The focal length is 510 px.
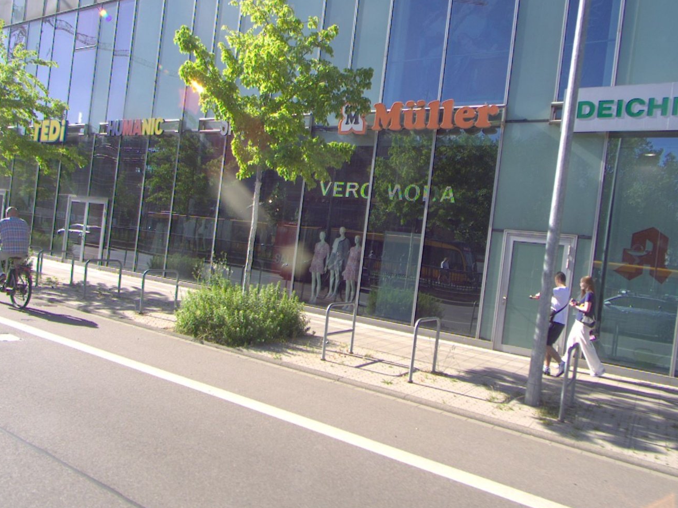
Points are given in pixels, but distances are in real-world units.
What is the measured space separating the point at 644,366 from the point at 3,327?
10521 millimetres

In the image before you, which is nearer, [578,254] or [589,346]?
[589,346]

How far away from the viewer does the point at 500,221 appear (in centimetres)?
1057

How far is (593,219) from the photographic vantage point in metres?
9.59

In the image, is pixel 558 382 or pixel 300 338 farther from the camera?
pixel 300 338

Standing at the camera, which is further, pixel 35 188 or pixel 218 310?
pixel 35 188

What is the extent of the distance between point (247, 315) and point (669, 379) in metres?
7.35

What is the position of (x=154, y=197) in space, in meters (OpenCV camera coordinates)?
(-7.38, -2.19, 20.89)

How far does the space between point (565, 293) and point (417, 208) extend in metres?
6.72

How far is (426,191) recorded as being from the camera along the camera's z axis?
13.8 metres

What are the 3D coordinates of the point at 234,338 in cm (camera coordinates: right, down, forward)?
(-171, 134, 850)

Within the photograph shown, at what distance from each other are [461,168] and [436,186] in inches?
36.1

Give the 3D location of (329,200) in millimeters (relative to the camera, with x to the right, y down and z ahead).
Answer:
(-280, -1467, 14690)

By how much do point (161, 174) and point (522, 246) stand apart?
51.6 ft

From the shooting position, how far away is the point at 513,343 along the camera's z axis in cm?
1026

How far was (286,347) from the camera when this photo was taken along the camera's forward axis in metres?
8.69

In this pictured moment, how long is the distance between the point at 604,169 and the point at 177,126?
12.2 metres

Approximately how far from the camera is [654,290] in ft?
29.4

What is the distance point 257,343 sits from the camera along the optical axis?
8.55 metres

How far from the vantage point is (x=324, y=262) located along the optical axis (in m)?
13.7

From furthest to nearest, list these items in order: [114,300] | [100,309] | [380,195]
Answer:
[380,195] → [114,300] → [100,309]

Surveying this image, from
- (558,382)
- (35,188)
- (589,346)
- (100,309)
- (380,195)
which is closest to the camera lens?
(558,382)

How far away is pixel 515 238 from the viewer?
10.3m
